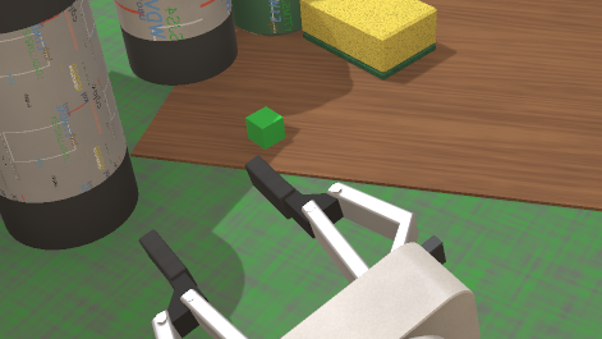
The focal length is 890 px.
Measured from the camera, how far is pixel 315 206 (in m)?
0.392

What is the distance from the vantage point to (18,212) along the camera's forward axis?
0.555 m

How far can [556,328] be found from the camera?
1.601 feet

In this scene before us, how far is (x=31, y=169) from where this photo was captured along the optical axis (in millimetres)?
529

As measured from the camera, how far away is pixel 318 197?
399 millimetres

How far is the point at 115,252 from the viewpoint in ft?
1.851

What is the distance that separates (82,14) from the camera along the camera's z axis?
50.4 centimetres
